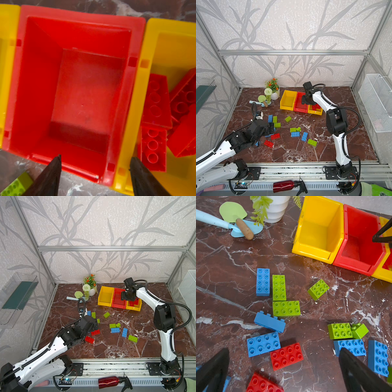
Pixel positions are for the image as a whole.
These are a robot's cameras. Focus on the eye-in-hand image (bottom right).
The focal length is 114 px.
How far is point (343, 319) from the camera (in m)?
0.30
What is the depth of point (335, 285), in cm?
33.0
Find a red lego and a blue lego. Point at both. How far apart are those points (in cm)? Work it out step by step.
Red lego: at (286, 355), depth ≈ 23.0 cm
Blue lego: at (263, 343), depth ≈ 23.0 cm
Gap in the image plane ≈ 5.1 cm
Depth gap = 23.0 − 23.0 = 0.0 cm
Total distance = √(gap in the image plane² + depth gap²) = √(5.1² + 0.0²) = 5.1 cm
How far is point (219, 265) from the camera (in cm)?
29.4
